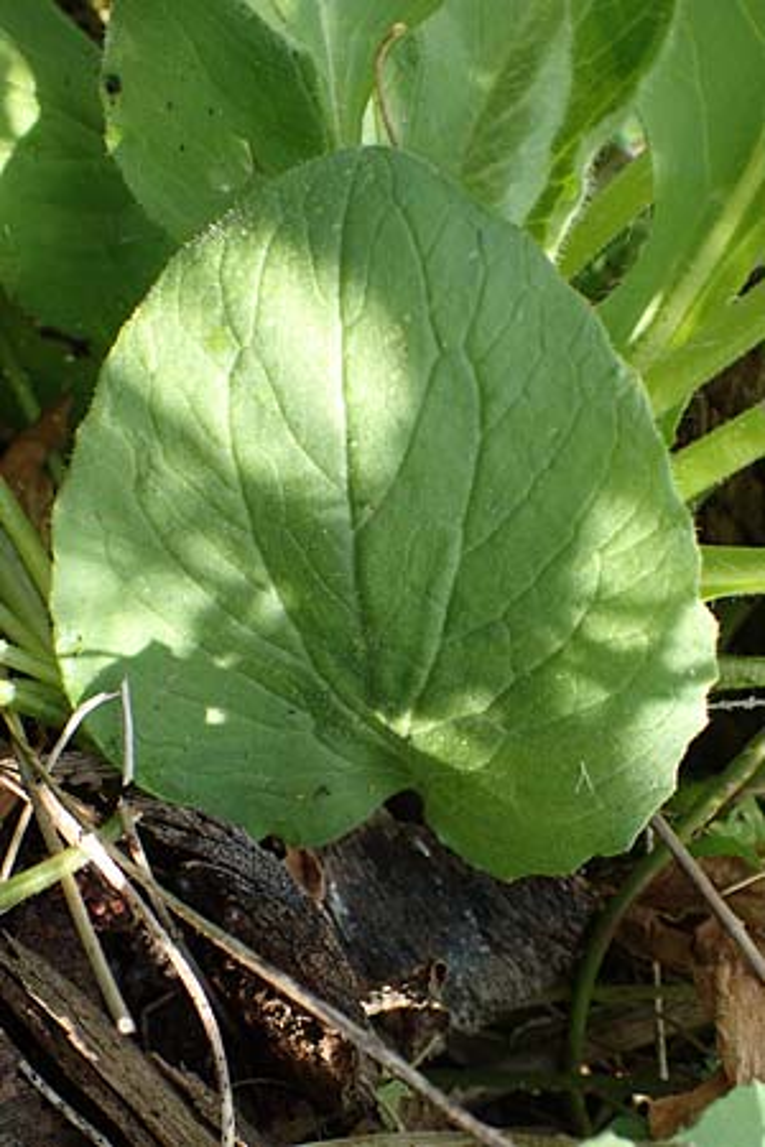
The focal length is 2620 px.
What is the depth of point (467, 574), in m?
0.395
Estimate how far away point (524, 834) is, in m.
0.423
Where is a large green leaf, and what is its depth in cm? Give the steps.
Location: (386, 531)
Opposite edges: (207, 235), (580, 857)
Span in pixels = √((580 − 207)² + (857 − 235)²) = 725 px
True span ≈ 11.0 cm
Depth = focal length × true span ÷ span in pixels = 2620 × 11.0 ÷ 725 = 39.8 cm
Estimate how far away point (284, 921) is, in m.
0.438
